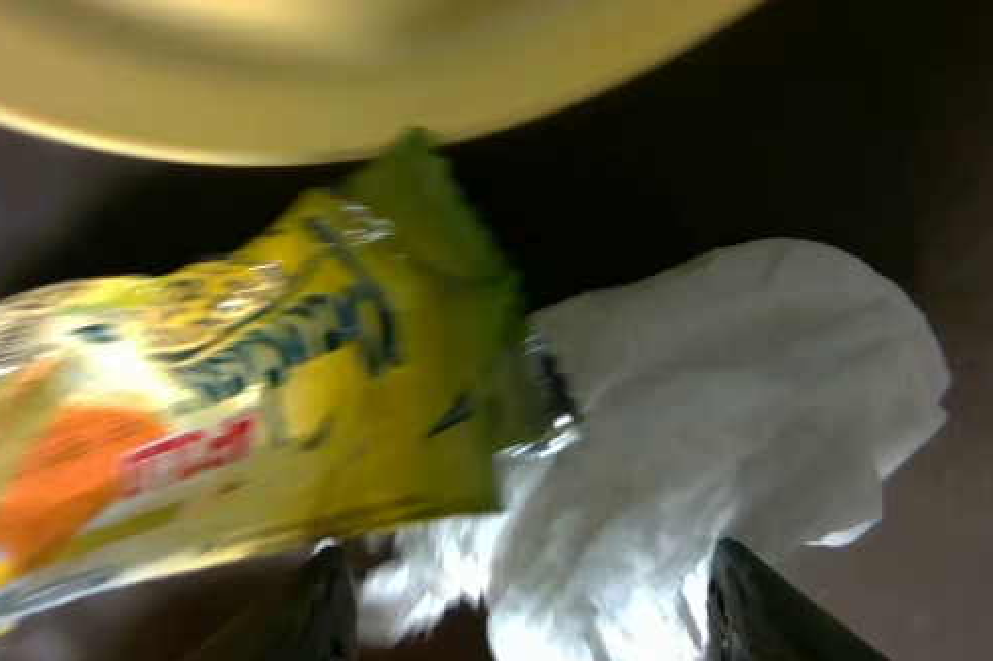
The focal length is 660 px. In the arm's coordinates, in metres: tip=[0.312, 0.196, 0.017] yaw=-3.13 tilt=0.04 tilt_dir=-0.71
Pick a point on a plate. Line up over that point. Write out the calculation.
Plate: pixel (215, 82)
Where the gripper would land: (518, 583)
Gap right in the image ≈ -0.039 m
Gap up in the image ≈ 0.069 m
Image right, in the arm's axes = (cos(yaw), sin(yaw)) = (cos(-3.13), sin(-3.13)) = (-1.000, -0.012)
Image up, in the arm's axes = (-sin(yaw), cos(yaw)) = (0.012, -1.000)
Move = gap right × image right + gap up × image up = -0.039 × (-1.000, -0.012) + 0.069 × (0.012, -1.000) = (0.040, -0.069) m
Target = tip + move = (0.312, 0.196) + (0.040, -0.069) = (0.352, 0.127) m
Distance to move = √(0.040² + (-0.069)²) = 0.080 m
Lined up to begin with (within 0.02 m)? 0.080 ≥ 0.02, so no
